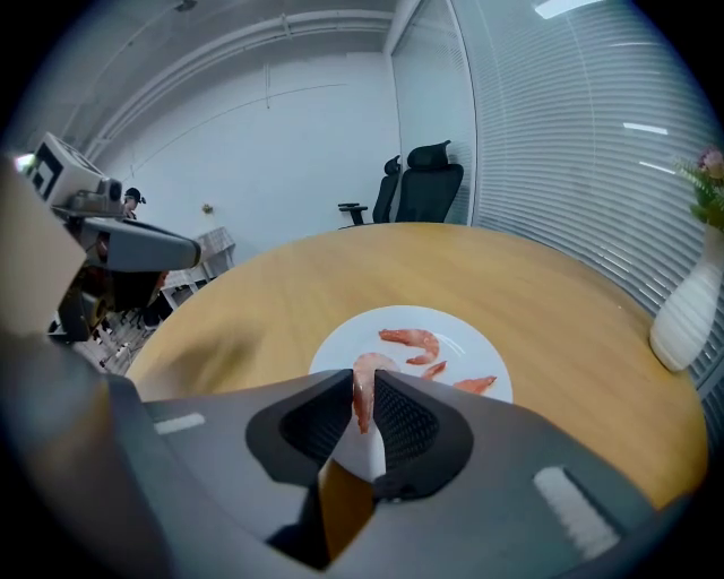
Roughly how far is the surface at (491, 326) from the surface at (224, 333) in the actual scene? (in millimetres) Answer: 307 millimetres.
Any idea how far the surface at (479, 307) is from the surface at (318, 312)? (in millimetres) Answer: 194 millimetres.
From where the camera is, is the surface at (249, 231) the more distant one compared to the surface at (479, 307)? True or false? Answer: True.
Estimate the depth separation of the surface at (491, 326) relative to the surface at (440, 365). (in millimetres) Answer: 35 millimetres.
whats closer to the camera the surface at (324, 215) or the surface at (318, 312) Answer: The surface at (318, 312).
depth from camera for the surface at (224, 333)
(in millimetres) Answer: 172 millimetres.
What's the spatial distance between the surface at (249, 231) and the surface at (324, 215)? (in millimetres) Answer: 973 millimetres.
